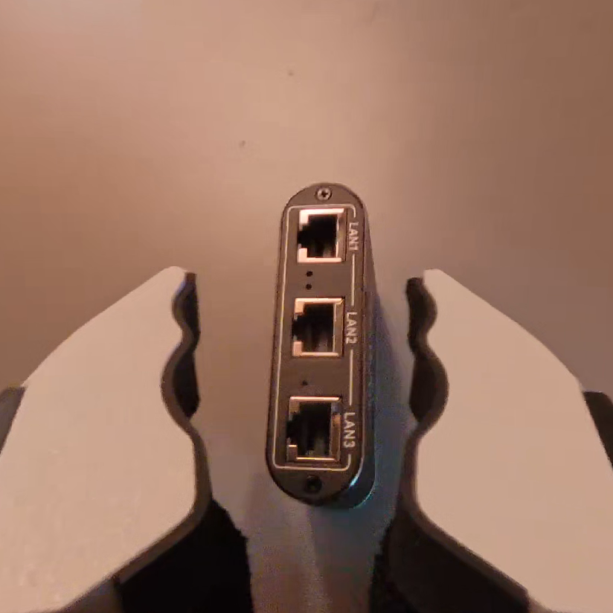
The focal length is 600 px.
<question>From the camera, how far is the black switch near column 319, row 343?
(A) 14 cm
(B) 36 cm
(C) 57 cm
(D) 23 cm</question>
<answer>(A)</answer>
<question>From the camera, how far is the spot at pixel column 195, row 559?
(A) 11 cm
(B) 7 cm
(C) 5 cm
(D) 17 cm</question>
<answer>(B)</answer>
<question>From the camera, how far is the spot at pixel column 590, row 45?
(A) 21 cm
(B) 14 cm
(C) 33 cm</question>
<answer>(A)</answer>
<question>From the camera, how far is the spot at pixel column 22, row 323?
(A) 21 cm
(B) 40 cm</question>
<answer>(A)</answer>
<question>From the camera, how far is the spot at pixel column 366, row 382?
(A) 14 cm
(B) 6 cm
(C) 9 cm
(D) 21 cm</question>
<answer>(A)</answer>
<question>From the camera, how far is the spot at pixel column 70, row 343?
(A) 3 cm
(B) 5 cm
(C) 10 cm
(D) 20 cm</question>
<answer>(C)</answer>
<question>How far away from the viewer does the spot at pixel column 371, row 218 sit?
(A) 20 cm
(B) 37 cm
(C) 11 cm</question>
<answer>(A)</answer>
